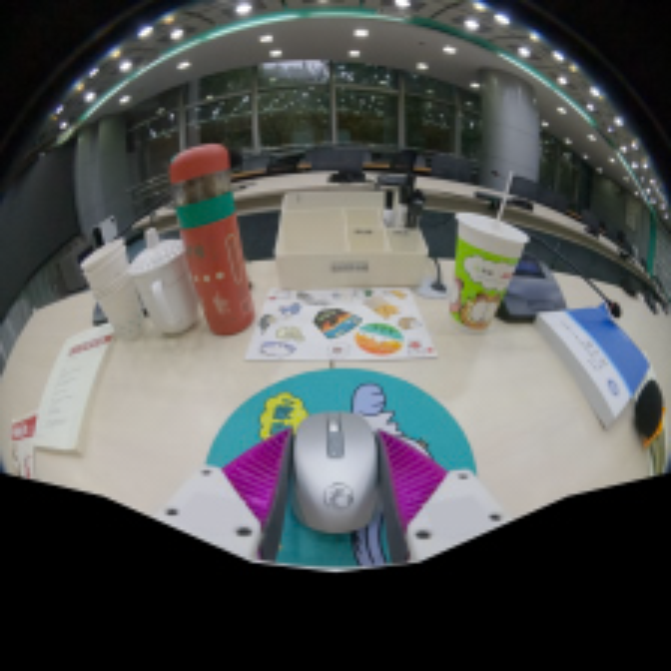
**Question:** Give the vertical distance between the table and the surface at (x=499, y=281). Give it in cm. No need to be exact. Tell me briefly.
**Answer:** Measured up from the table, the surface at (x=499, y=281) is at 8 cm.

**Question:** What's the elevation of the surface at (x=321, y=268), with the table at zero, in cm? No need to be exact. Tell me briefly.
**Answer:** Relative to the table, the height of the surface at (x=321, y=268) is 3 cm.

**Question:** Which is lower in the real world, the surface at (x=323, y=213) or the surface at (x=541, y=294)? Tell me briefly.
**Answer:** Of the surface at (x=323, y=213) and the surface at (x=541, y=294), the surface at (x=541, y=294) is lower.

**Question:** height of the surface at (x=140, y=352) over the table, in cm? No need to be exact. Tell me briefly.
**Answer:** Relative to the table, the height of the surface at (x=140, y=352) is 0 cm.

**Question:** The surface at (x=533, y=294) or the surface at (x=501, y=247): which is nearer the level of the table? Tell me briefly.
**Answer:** The one that's lower is the surface at (x=533, y=294).

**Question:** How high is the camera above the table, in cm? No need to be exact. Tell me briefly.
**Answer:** The camera is 20 cm above the table.

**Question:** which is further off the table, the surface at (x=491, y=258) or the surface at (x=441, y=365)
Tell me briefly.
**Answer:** Of the surface at (x=491, y=258) and the surface at (x=441, y=365), the surface at (x=491, y=258) is higher.

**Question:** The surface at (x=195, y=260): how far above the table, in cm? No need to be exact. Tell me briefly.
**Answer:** Relative to the table, the height of the surface at (x=195, y=260) is 10 cm.

